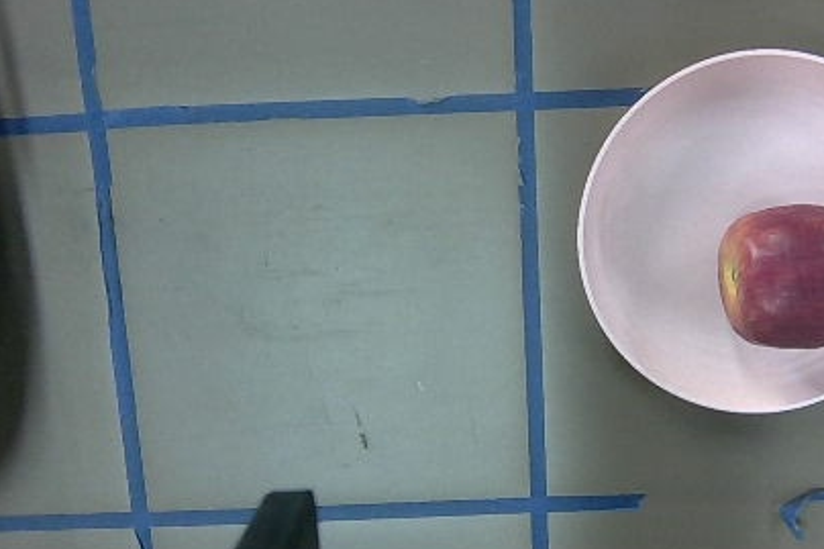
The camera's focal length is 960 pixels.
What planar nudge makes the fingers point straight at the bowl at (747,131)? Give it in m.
Right by 0.096 meters and up by 0.043 meters
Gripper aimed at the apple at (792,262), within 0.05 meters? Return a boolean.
False
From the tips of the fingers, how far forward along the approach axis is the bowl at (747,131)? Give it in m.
Roughly 0.382 meters
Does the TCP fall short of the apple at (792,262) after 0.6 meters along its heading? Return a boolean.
False
